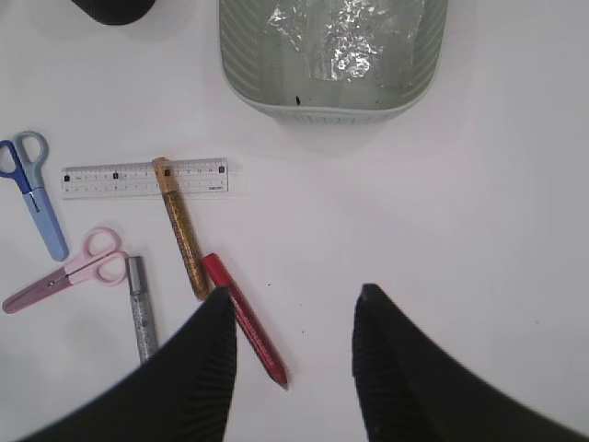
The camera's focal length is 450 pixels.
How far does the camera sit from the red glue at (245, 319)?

about 0.386 m

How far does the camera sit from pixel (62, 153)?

about 0.422 m

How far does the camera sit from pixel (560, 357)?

about 0.368 m

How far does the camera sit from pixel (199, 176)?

about 0.404 m

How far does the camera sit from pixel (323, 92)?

about 0.394 m

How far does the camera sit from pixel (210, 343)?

about 0.087 m

